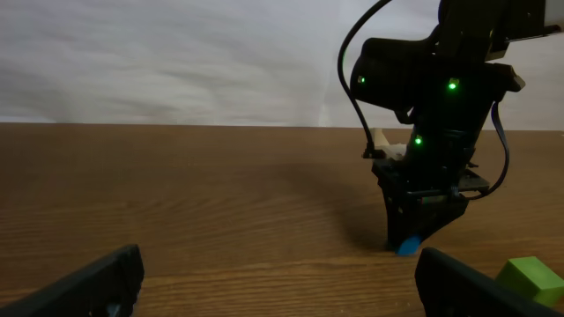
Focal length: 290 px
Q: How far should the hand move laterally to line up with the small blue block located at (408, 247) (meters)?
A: right 0.147m
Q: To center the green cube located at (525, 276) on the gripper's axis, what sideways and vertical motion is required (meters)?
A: right 0.187m / down 0.103m
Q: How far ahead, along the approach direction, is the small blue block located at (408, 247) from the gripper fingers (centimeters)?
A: 19.7cm
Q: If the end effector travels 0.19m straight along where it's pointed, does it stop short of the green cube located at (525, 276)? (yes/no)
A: no
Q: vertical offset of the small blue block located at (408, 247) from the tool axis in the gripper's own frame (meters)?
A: down 0.174m
